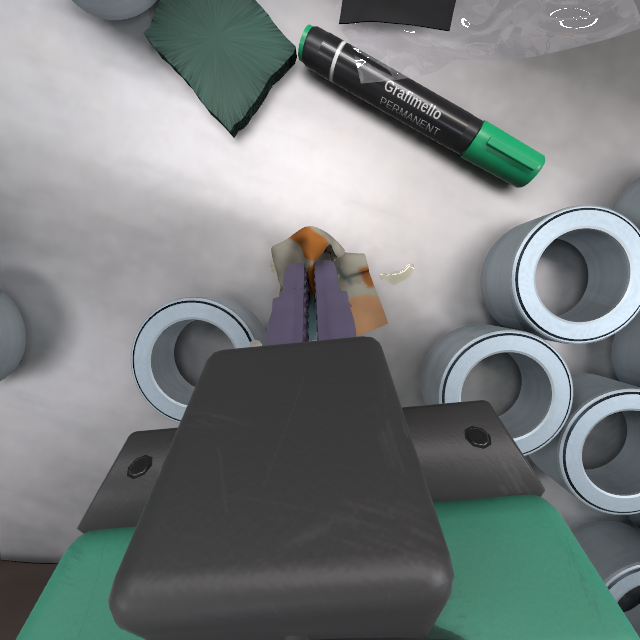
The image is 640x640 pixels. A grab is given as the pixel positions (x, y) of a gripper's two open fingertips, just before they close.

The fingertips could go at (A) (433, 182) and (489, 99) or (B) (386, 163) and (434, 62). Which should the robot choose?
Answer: A

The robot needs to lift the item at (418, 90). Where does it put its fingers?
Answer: [[404, 153], [448, 93]]

